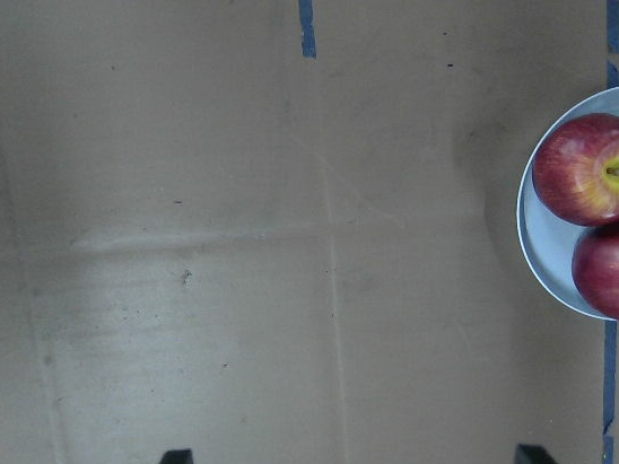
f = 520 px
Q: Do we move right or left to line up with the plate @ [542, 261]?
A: right
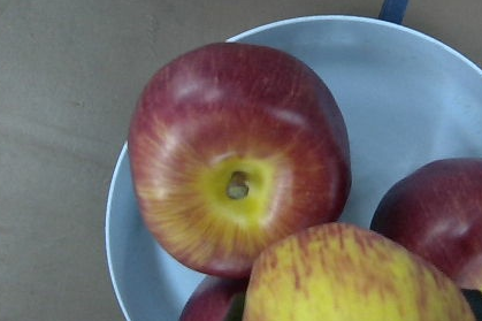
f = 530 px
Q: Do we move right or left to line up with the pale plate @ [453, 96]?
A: right
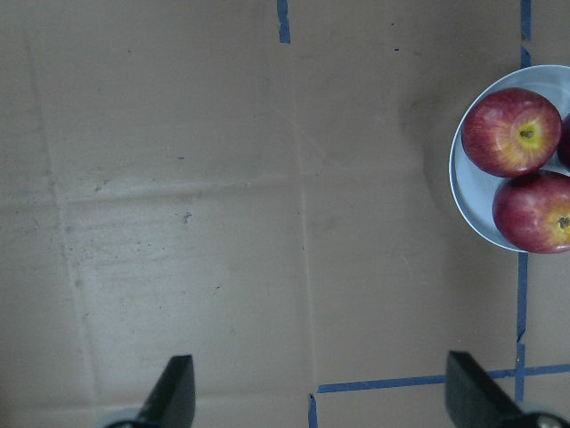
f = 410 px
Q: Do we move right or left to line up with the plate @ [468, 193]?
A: right
